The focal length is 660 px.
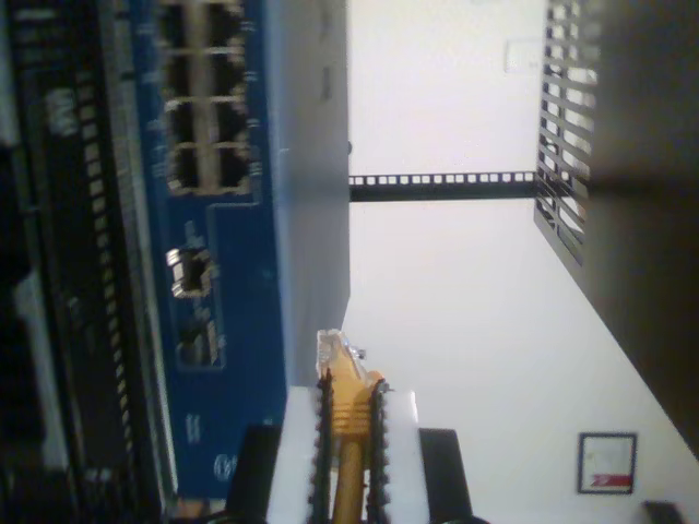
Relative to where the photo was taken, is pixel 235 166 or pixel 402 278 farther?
pixel 402 278

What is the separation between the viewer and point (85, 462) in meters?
0.23

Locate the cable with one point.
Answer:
(350,419)

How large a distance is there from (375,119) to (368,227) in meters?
0.45

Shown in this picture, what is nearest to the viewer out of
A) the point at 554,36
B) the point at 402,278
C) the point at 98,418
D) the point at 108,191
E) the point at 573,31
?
the point at 108,191

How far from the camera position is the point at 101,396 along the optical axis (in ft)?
0.74

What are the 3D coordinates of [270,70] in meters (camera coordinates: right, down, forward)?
(-0.026, -0.057, 0.202)

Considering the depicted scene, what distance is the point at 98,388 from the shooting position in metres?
0.22

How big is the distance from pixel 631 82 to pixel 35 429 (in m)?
0.31

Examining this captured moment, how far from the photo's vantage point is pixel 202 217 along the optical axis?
0.22m

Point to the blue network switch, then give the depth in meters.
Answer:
[224,284], 0.222 meters

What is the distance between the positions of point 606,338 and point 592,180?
8.242 ft

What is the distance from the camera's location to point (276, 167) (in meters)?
0.21

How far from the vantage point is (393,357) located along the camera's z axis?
113.36 inches

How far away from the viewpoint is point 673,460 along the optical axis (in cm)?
282.2

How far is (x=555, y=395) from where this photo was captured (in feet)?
9.30

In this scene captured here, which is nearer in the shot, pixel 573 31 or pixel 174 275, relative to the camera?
pixel 174 275

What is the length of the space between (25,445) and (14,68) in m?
0.12

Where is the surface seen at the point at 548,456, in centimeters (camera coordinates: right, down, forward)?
(82.9, 85.7, 290.7)
